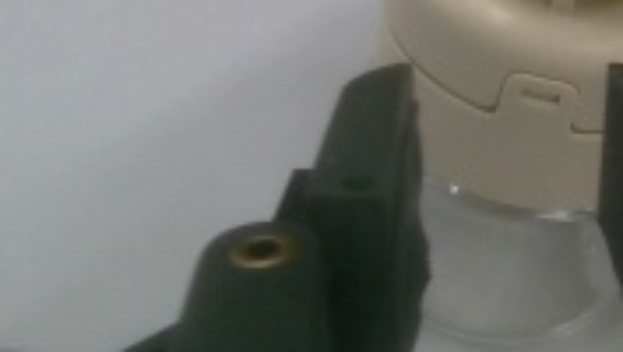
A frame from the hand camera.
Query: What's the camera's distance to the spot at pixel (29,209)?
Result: The spot at pixel (29,209) sits about 25.5 cm away.
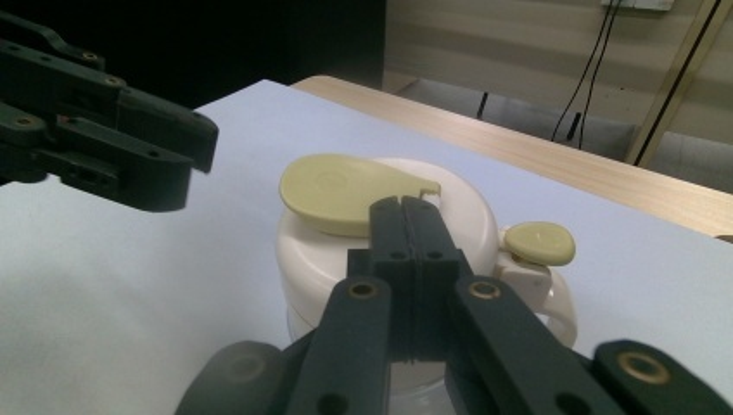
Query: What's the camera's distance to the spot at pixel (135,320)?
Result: The spot at pixel (135,320) sits about 23.6 cm away.
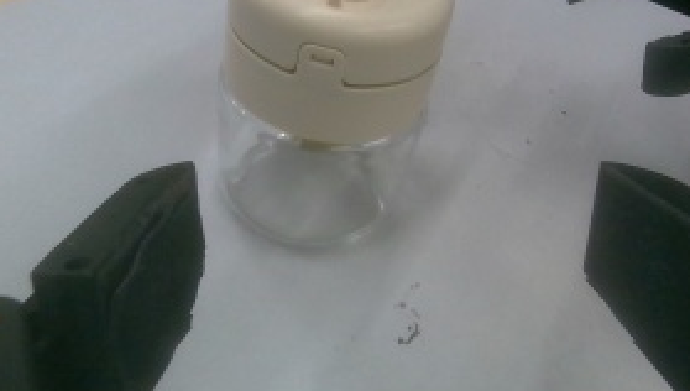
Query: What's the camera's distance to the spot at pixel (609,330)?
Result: The spot at pixel (609,330) sits about 24.3 cm away.
